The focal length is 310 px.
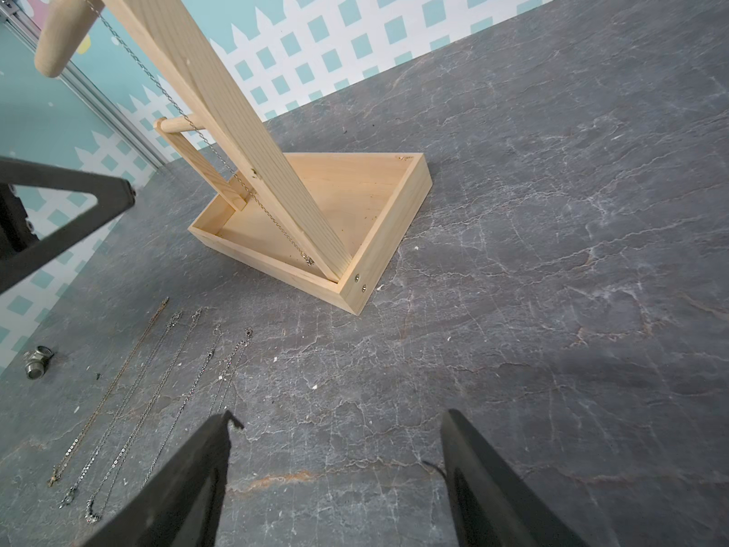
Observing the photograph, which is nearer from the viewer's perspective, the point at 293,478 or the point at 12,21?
the point at 293,478

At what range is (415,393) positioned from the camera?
0.216 metres

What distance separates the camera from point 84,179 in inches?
5.78

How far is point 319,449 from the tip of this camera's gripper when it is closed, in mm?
143

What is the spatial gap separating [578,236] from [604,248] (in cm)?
1.7

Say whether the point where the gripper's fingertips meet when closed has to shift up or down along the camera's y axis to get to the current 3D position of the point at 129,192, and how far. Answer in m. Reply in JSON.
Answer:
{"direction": "up", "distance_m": 0.091}

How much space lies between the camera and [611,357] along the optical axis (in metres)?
0.188

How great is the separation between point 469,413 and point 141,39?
0.252 metres

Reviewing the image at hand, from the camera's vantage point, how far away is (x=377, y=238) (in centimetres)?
26.1

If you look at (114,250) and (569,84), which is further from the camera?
(114,250)

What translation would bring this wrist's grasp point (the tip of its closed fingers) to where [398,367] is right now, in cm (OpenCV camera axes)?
(3.3, 1.6, 13.4)

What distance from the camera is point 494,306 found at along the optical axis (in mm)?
228

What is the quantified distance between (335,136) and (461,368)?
36.6cm

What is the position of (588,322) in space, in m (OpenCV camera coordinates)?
(0.135, 0.027, 0.202)

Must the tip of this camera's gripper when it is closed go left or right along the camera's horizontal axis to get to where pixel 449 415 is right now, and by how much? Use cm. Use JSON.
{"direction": "right", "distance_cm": 3.4}

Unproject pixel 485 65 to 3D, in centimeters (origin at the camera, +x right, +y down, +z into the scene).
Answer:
(15.1, -24.5, 39.6)

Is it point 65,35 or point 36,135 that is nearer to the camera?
point 65,35

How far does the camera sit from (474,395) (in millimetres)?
202

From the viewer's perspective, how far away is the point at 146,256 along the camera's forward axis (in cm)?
51.2

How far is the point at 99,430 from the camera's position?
0.318m

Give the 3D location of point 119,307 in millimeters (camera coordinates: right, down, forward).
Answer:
(-390, 51, 449)

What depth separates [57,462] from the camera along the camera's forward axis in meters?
0.317

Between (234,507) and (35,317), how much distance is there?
67.3 centimetres

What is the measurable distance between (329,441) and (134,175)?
88.6 cm

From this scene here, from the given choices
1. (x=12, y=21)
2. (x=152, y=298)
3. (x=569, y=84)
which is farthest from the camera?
(x=12, y=21)

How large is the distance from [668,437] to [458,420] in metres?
0.141

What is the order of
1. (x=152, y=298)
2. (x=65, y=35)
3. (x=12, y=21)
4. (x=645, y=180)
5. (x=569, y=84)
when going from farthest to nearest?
(x=12, y=21)
(x=152, y=298)
(x=569, y=84)
(x=645, y=180)
(x=65, y=35)
